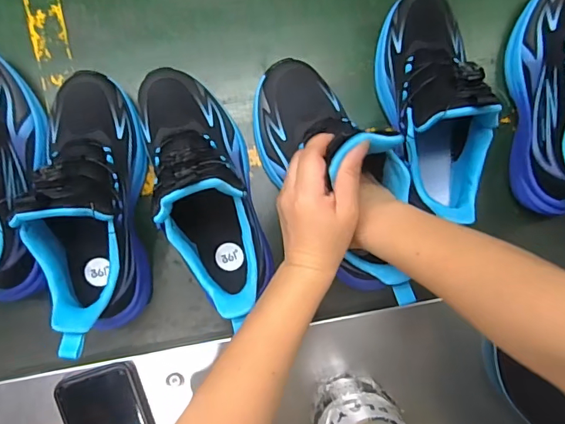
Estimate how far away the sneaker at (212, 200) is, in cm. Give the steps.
Edges: (172, 68), (234, 331)
Physical size across the view ~ 24.5 cm
Apparent size = sqrt((234 - 172)**2 + (331 - 68)**2) = 270 px
Focal length ~ 460 px
Distance from the camera = focal length * physical size / apparent size = 460 * 24.5 / 270 = 41.7 cm
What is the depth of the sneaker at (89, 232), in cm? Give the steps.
Edges: (69, 76), (79, 357)
Physical size across the view ~ 25.3 cm
Apparent size = sqrt((79 - 69)**2 + (357 - 76)**2) = 281 px
Distance from the camera = focal length * physical size / apparent size = 460 * 25.3 / 281 = 41.4 cm
